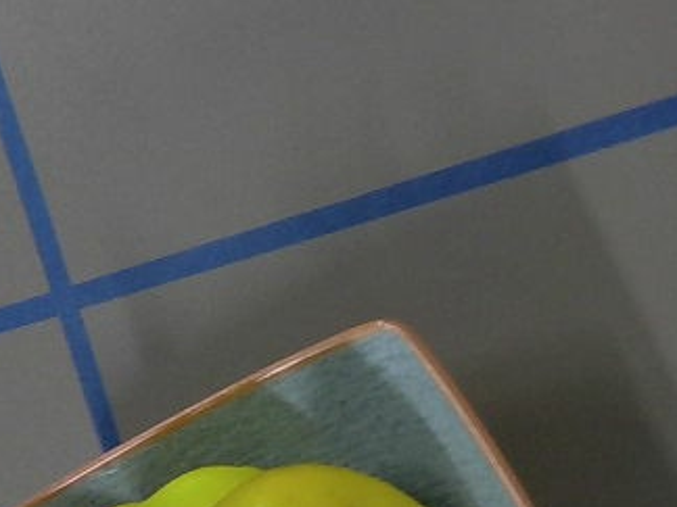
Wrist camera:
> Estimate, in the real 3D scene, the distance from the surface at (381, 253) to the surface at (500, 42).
88 mm
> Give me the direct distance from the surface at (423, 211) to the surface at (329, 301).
51 mm
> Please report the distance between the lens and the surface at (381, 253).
364 mm
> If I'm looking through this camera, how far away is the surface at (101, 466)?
341 mm
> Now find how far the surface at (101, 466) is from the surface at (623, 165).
208 mm
